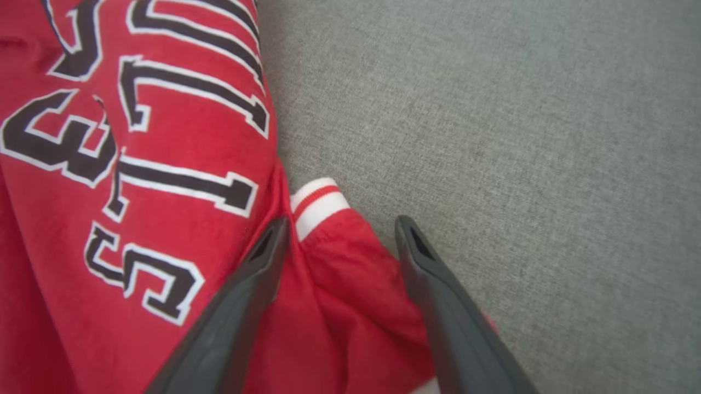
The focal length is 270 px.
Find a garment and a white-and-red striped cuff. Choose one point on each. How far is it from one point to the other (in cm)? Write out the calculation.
Garment: at (144, 193), depth: about 7.8 cm
White-and-red striped cuff: at (317, 200), depth: about 9.5 cm
Offset across the image: about 4.9 cm
Depth offset = 9.5 - 7.8 = 1.7 cm
Total distance = sqrt(offset across the image^2 + depth offset^2) = sqrt(4.9^2 + 1.7^2) = 5.2 cm
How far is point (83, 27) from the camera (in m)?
0.093
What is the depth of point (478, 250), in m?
0.098
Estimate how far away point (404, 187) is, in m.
0.106
